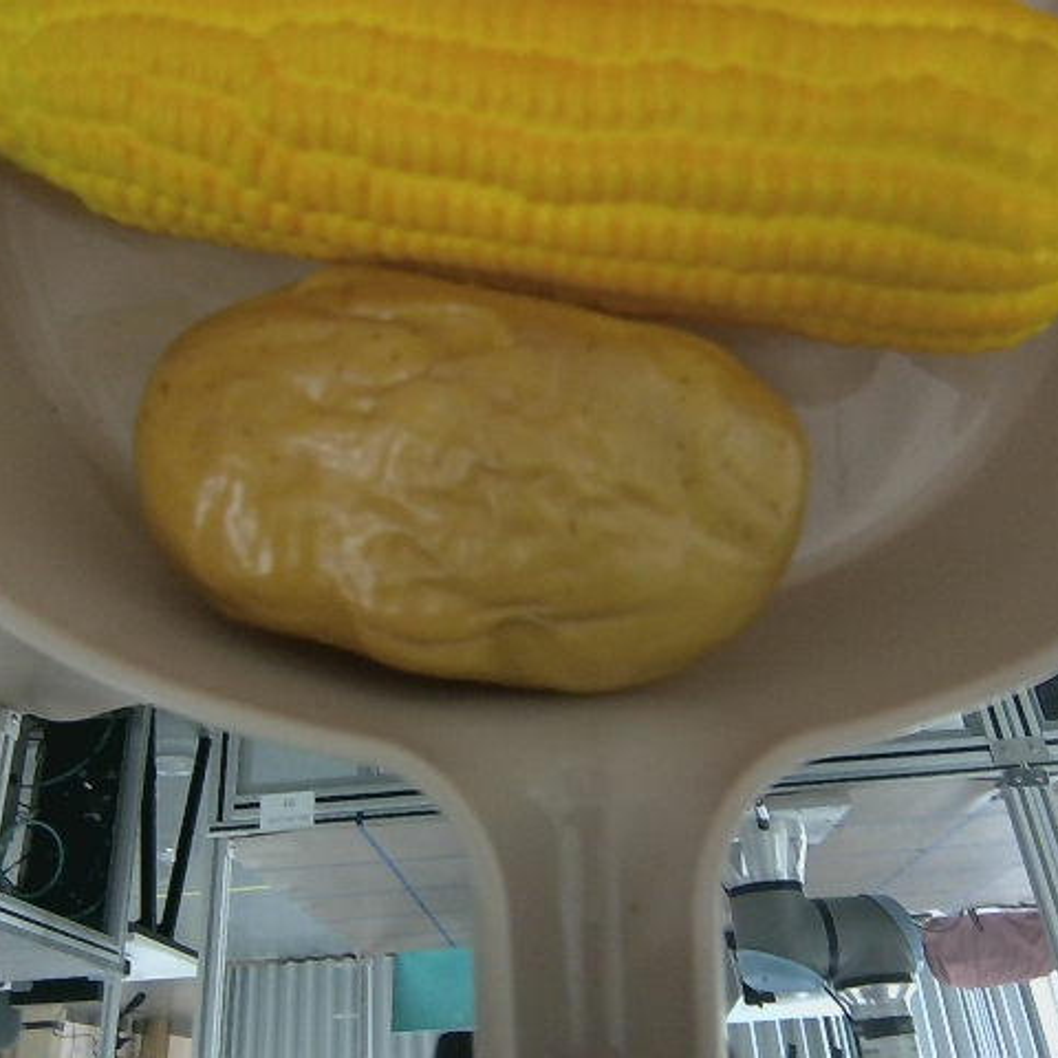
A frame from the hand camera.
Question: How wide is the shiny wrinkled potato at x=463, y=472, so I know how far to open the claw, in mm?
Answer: Best guess: 46 mm.

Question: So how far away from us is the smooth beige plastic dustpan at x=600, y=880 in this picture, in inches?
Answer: The camera is 3.9 in from the smooth beige plastic dustpan at x=600, y=880.

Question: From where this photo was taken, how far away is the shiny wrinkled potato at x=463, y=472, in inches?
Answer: About 4.4 in.

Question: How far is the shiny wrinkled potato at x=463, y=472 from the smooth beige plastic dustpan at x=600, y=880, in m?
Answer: Roughly 0.044 m in a straight line.

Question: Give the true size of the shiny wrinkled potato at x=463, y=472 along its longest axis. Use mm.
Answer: 80 mm.

